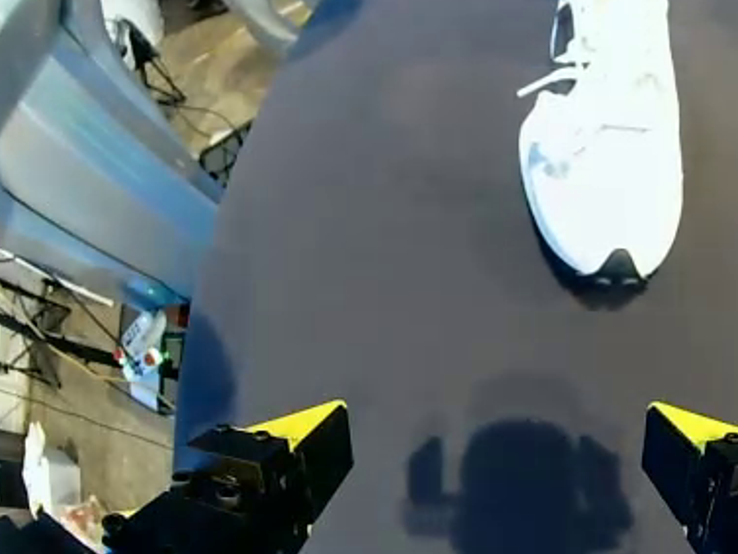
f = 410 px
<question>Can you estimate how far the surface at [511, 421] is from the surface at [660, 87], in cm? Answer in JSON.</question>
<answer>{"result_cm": 22.4}</answer>
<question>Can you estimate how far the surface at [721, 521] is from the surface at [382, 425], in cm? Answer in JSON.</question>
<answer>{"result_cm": 22.3}</answer>
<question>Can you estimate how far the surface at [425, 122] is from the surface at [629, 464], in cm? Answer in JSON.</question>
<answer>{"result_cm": 29.5}</answer>
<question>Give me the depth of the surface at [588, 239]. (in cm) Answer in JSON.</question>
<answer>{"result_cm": 19.2}</answer>
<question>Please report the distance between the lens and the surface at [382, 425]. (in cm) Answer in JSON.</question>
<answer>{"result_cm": 25.6}</answer>
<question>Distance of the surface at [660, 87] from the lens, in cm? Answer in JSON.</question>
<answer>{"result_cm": 17.6}</answer>
